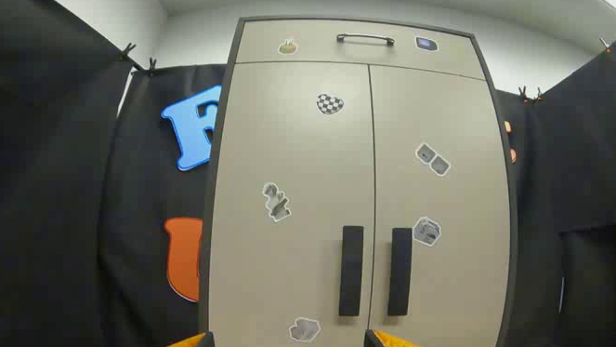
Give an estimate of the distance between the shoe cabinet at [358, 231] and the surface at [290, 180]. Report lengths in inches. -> 5.2 in.
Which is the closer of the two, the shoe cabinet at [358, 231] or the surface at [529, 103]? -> The shoe cabinet at [358, 231].
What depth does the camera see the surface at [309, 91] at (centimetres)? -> 48.8 cm.
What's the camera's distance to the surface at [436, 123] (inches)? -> 17.6 in.
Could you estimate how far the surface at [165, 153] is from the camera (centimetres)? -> 92.4 cm.
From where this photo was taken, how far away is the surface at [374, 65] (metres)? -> 0.500 m.
